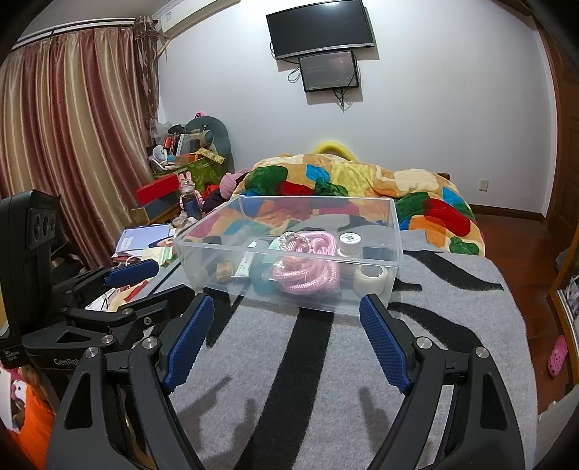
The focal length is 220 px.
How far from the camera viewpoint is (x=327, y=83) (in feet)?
4.097

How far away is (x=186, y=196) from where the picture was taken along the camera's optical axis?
112.8 cm

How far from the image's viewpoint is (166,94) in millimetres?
1679

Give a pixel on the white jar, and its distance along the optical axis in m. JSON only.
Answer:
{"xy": [350, 244], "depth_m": 0.240}

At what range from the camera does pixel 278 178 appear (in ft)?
2.520

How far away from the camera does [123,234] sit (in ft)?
2.728

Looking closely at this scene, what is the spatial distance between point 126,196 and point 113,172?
0.787 ft

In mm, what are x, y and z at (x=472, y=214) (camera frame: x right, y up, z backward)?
(640, 88, -555)

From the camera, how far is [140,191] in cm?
106.4

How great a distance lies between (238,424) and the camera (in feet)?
0.417

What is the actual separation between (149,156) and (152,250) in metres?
1.440

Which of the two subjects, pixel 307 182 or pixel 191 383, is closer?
pixel 191 383

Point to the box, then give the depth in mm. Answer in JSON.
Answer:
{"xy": [290, 299], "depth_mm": 233}

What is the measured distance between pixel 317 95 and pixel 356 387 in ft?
5.669

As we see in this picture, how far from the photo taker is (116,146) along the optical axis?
4.377ft

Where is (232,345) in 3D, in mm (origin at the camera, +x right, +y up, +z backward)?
(-52, -105, -201)

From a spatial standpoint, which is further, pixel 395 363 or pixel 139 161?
pixel 139 161

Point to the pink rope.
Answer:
(308, 271)

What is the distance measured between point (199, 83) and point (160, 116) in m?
0.568

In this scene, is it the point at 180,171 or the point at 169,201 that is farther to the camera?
the point at 180,171

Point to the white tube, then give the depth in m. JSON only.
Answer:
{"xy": [246, 264], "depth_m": 0.226}
